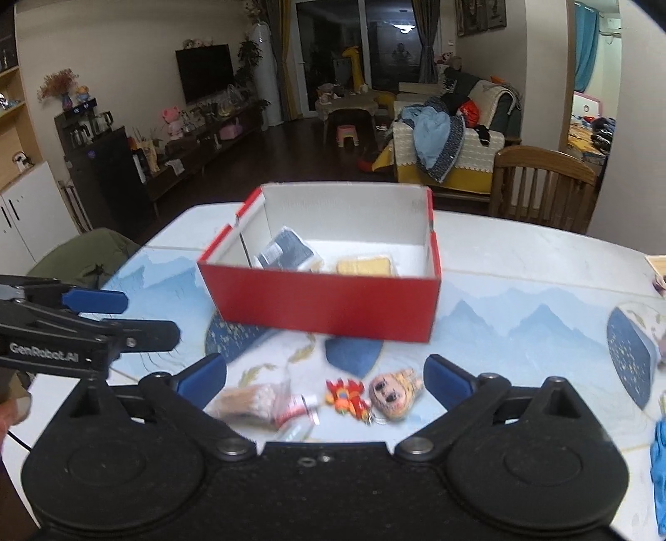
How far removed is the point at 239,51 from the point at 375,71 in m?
1.977

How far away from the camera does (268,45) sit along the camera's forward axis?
3408 mm

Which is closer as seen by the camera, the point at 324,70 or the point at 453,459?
the point at 453,459

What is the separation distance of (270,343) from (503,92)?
194.0cm

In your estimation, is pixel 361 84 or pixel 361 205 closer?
pixel 361 205

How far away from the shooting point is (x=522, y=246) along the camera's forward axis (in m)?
0.479

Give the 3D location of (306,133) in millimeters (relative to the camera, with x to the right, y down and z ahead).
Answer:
(-271, -1967, 3686)

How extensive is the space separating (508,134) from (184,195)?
2.719 m

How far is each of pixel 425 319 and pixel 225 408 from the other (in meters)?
0.231

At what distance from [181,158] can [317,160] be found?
1.340 m

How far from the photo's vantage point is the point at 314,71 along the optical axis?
12.829 feet

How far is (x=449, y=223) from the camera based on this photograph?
1.792 feet

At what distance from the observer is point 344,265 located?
444 mm

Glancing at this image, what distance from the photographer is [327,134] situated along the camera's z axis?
325.0 cm

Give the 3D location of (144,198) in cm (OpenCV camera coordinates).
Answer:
(-150.9, -71.4, 218.0)

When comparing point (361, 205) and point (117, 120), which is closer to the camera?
point (361, 205)

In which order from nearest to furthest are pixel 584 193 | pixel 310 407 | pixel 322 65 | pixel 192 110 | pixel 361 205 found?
pixel 310 407
pixel 361 205
pixel 584 193
pixel 192 110
pixel 322 65

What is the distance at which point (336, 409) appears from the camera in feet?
0.998

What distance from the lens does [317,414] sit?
30.8 cm

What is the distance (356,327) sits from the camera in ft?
1.189

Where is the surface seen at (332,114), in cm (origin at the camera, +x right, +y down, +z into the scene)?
(5.7, -182.5, 296.2)

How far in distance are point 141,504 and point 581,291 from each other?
566 mm

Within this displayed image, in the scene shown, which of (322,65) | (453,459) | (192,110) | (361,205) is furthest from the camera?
(322,65)
